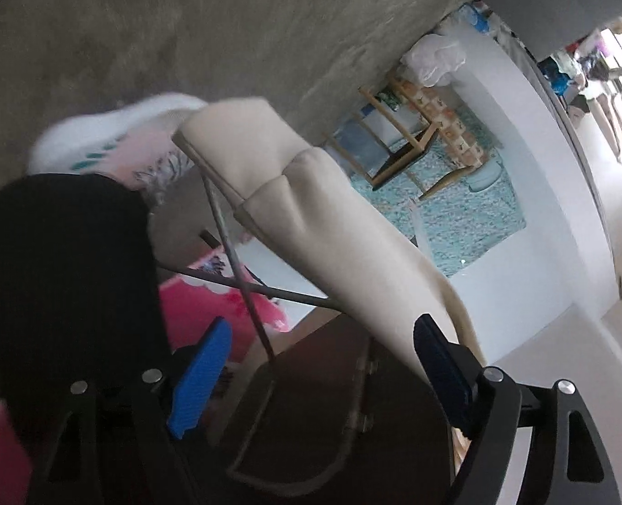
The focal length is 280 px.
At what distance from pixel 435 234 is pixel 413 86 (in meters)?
1.15

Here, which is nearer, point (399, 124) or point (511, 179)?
point (399, 124)

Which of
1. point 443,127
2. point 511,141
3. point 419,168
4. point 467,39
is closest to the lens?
point 467,39

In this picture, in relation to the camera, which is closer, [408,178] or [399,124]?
[399,124]

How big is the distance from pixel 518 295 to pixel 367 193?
1.66m

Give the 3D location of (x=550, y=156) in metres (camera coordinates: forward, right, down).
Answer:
(1.125, 1.391, -0.562)

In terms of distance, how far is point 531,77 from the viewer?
1.03 metres

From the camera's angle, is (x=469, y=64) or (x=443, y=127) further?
(x=443, y=127)

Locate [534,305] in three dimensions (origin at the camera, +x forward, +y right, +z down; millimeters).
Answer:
(1986, 2078, 509)

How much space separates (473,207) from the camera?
1910 mm

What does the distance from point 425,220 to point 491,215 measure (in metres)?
0.56

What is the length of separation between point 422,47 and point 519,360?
8.950 feet

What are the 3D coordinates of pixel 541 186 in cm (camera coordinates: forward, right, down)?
(130.5, 145.4, -41.7)

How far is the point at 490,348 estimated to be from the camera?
2.29m

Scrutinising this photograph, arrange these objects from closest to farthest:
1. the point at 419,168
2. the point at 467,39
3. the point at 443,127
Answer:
the point at 467,39
the point at 443,127
the point at 419,168

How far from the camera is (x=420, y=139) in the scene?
1222 mm

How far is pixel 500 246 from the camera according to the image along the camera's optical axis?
6.345 ft

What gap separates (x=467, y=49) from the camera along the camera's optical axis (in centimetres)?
101.2

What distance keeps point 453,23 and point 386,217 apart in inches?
58.82

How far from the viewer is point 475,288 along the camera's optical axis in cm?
209.4

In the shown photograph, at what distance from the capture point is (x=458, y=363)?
76mm

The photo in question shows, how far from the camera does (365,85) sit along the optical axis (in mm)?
1115

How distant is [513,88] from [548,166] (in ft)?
1.65
